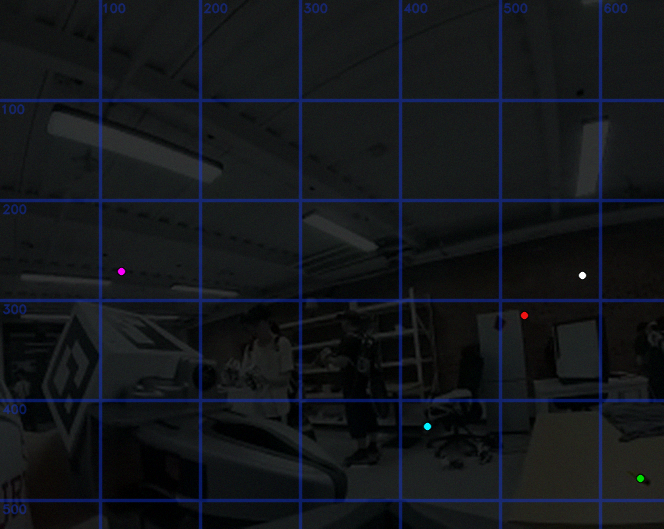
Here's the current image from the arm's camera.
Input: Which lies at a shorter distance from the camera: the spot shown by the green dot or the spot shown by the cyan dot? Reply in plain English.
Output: The spot shown by the green dot is nearer.
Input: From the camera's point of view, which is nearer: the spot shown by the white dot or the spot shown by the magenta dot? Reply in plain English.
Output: The spot shown by the white dot, I think.
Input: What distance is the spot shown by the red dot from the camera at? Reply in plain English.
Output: Depth: 3.88 m.
